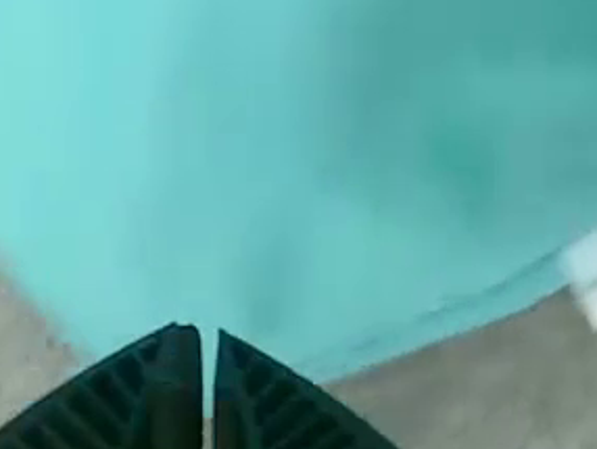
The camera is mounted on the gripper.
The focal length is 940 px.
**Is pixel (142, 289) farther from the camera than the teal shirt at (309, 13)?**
Yes.

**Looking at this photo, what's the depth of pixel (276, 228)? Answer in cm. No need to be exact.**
18cm.

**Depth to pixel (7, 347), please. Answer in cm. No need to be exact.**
20cm.

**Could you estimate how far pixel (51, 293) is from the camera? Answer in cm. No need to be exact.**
19cm.

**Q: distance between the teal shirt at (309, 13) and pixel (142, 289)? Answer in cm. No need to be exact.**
7cm.

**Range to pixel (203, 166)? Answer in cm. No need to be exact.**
17cm.

